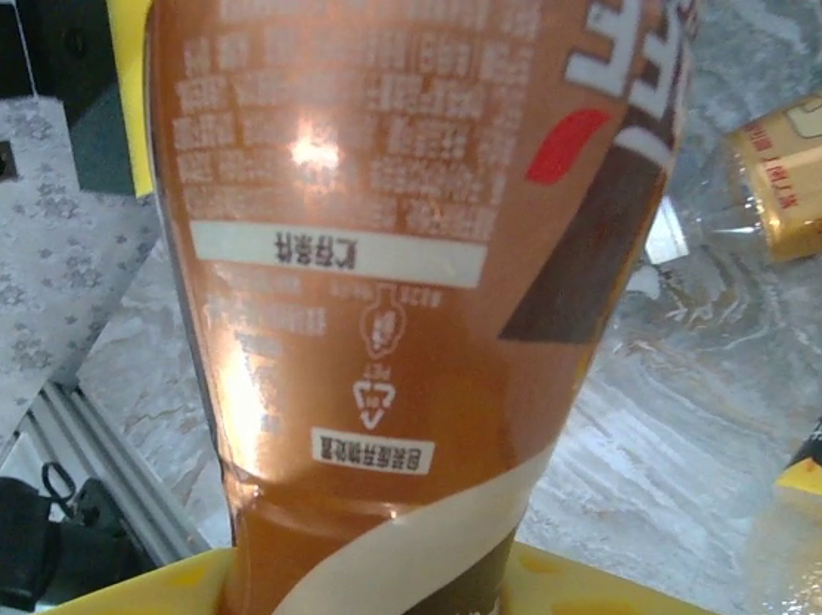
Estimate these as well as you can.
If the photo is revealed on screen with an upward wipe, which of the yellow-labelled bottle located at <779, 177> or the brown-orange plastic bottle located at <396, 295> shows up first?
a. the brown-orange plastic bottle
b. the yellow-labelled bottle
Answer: a
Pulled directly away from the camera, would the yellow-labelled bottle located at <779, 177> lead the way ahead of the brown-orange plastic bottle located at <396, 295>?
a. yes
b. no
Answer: a
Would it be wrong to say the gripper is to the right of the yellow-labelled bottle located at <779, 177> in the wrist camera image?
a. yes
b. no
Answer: a
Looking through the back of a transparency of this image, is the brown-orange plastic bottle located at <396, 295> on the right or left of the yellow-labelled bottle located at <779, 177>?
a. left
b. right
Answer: b
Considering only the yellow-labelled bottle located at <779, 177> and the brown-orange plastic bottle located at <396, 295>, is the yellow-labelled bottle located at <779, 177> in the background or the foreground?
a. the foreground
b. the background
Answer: b
